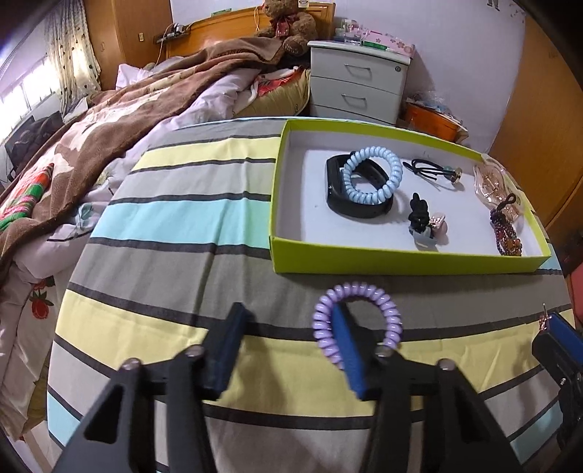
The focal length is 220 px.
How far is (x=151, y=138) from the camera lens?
0.369 m

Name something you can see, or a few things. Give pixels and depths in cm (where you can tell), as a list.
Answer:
- black band (357, 207)
- black elastic (431, 171): 19.8 cm
- purple coil hair tie (358, 319)
- light blue coil tie (371, 180)
- small black clip (422, 218): 14.0 cm

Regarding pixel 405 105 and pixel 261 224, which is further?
pixel 405 105

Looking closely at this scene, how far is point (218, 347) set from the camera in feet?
0.261

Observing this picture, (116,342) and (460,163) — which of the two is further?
(460,163)

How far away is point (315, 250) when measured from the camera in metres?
0.114

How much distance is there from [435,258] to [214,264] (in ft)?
0.455

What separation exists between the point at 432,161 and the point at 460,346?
20.3cm

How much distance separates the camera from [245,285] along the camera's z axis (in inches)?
5.31

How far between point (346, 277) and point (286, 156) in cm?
12.5

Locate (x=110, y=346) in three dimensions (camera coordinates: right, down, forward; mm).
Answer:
(-123, 67, 108)

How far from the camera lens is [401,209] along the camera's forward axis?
166 mm

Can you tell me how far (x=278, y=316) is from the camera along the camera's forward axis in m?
0.124

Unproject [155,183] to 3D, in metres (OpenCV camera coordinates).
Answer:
(-0.140, -0.071, 0.198)

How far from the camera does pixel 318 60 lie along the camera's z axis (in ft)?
2.134

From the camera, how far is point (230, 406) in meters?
0.096

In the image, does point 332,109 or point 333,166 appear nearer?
point 333,166

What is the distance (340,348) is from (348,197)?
0.112m
